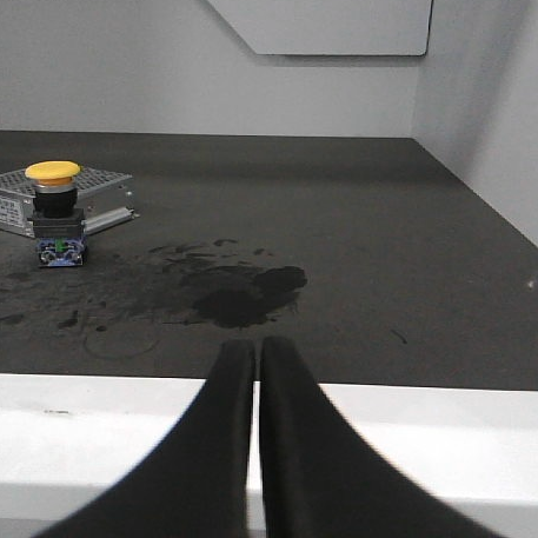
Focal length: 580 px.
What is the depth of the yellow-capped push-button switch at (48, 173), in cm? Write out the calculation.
Actual span ≈ 3.6 cm
Opposite edges: (25, 173), (77, 173)
Span in pixels = 77 - 25 = 52 px
Distance = focal length · actual span / span in pixels = 580 · 3.6 / 52 = 40.2 cm
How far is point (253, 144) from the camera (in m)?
0.906
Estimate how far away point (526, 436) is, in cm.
23.9
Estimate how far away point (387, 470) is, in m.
0.074
